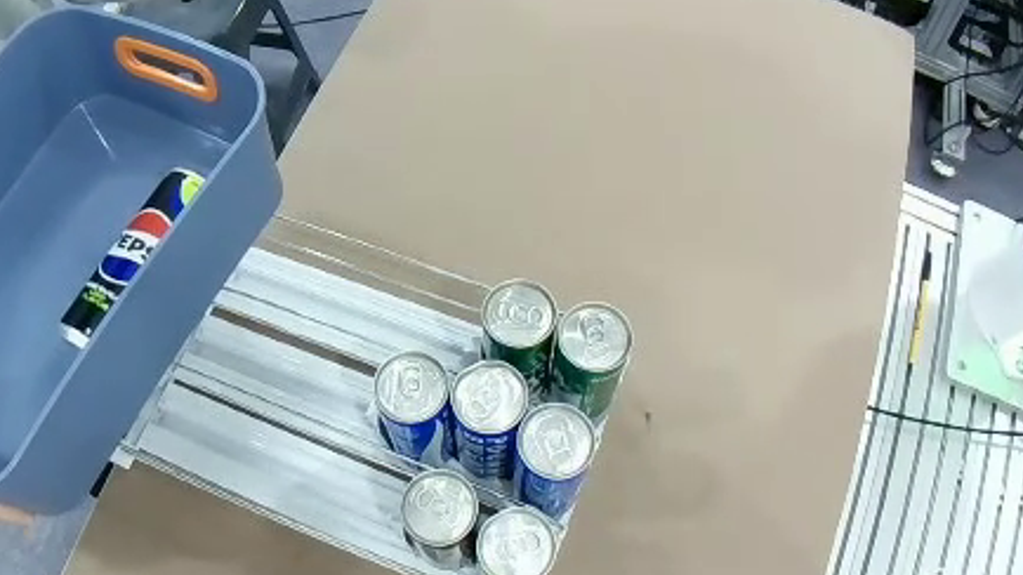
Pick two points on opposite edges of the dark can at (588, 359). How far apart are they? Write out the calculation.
Real size ≈ 4.7 cm
Opposite edges: (555, 353), (622, 367)
Size in pixels = √((622 − 555)² + (367 − 353)²) = 68 px
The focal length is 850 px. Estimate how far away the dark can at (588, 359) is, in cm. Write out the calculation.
Depth = focal length × real size ÷ size in pixels = 850 × 4.7 ÷ 68 = 58.8 cm
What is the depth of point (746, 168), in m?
0.761
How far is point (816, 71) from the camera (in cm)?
79.8
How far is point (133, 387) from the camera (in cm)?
46.4
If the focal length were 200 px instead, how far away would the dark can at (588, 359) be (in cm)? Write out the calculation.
Depth = focal length × real size ÷ size in pixels = 200 × 4.7 ÷ 68 = 13.8 cm
